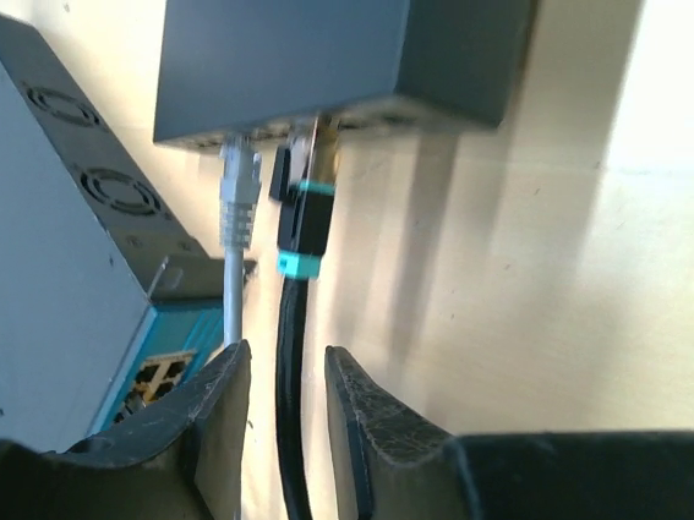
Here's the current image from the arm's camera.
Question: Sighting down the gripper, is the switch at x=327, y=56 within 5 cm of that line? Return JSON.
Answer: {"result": false}

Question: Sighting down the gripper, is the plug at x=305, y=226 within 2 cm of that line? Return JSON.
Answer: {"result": false}

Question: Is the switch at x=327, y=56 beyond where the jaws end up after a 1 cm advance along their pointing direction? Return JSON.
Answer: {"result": true}

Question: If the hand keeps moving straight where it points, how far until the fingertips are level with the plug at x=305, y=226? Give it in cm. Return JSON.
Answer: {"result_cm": 0.6}

